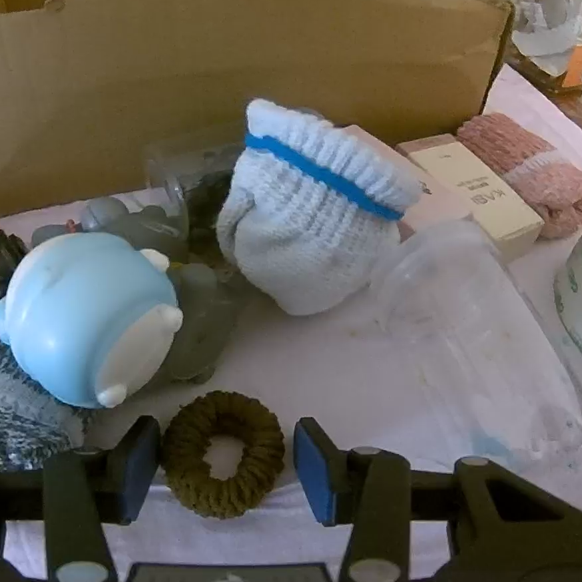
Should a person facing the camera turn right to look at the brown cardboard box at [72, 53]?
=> Yes.
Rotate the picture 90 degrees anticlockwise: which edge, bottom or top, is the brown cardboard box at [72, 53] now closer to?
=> Bottom.
